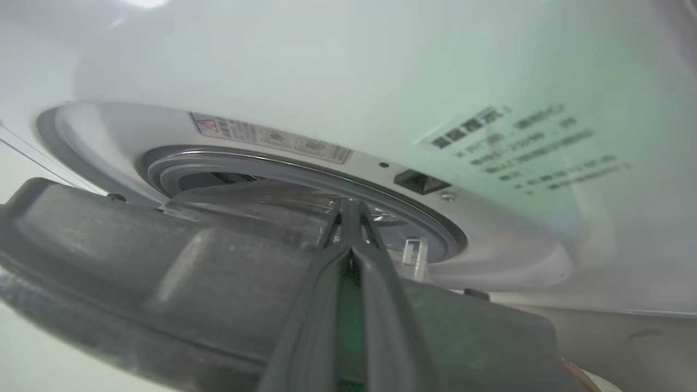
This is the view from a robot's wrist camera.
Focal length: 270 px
Find out if the surface at column 615, row 340 is farther than 18 cm from the camera
(Y/N)
Answer: Y
Along the viewing direction, how far away is the surface at column 603, row 337? Round it.
Answer: about 39 cm
The surface at column 621, row 354 is how far from the camera? Round it.
Answer: about 38 cm
Measure the surface at column 621, row 354 to the surface at column 615, row 340, straight line. Round it.
Answer: about 2 cm
